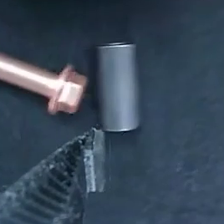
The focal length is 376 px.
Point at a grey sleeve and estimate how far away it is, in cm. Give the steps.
Pixel: (117, 86)
Edge pixels: (115, 43), (120, 131)
Size in pixels = sqrt((120 - 115)**2 + (131 - 43)**2) = 88 px
True size ~ 3.7 cm
Depth = focal length * true size / size in pixels = 376 * 3.7 / 88 = 15.8 cm
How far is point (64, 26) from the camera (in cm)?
15.6
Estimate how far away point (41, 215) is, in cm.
8.9
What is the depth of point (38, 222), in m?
0.087
